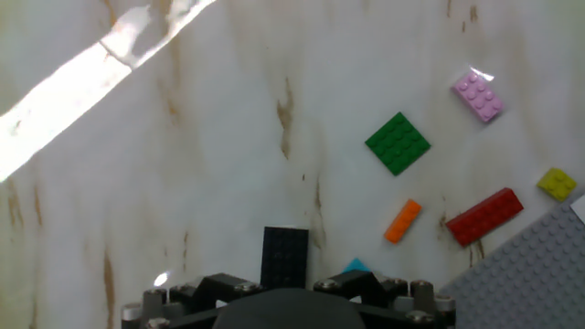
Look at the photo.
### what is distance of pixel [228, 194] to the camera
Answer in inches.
The depth is 11.7 in.

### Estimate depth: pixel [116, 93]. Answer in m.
The depth is 0.299 m.

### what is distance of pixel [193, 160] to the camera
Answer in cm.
I'd say 29.7 cm.

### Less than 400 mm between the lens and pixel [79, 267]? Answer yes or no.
Yes.

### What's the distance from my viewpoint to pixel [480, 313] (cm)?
Looks like 28.6 cm.

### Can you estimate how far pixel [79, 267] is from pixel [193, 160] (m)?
About 0.117 m, straight-line.

